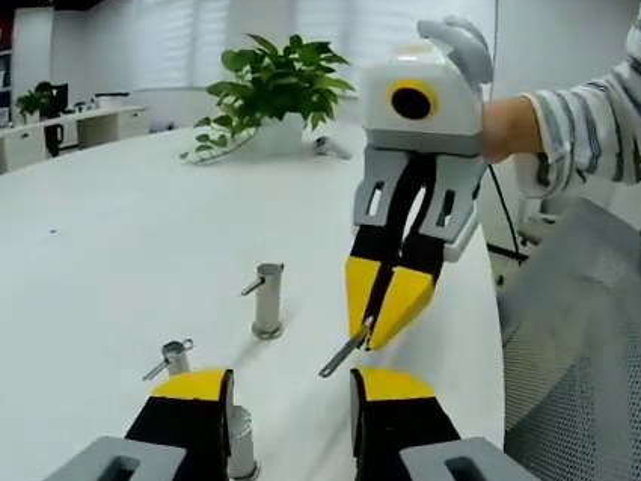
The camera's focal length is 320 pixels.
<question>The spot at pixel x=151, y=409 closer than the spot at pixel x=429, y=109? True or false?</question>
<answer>true</answer>
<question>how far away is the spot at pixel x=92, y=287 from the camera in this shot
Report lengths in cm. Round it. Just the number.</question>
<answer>27</answer>
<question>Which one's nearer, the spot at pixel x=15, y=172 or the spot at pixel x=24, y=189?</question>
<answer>spot at pixel x=24, y=189</answer>
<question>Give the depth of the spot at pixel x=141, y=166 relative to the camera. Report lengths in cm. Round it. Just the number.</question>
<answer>68</answer>
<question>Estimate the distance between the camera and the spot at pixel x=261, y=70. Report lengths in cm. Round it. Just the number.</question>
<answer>76</answer>
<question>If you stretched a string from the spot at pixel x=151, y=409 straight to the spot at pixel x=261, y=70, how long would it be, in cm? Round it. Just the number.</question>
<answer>86</answer>
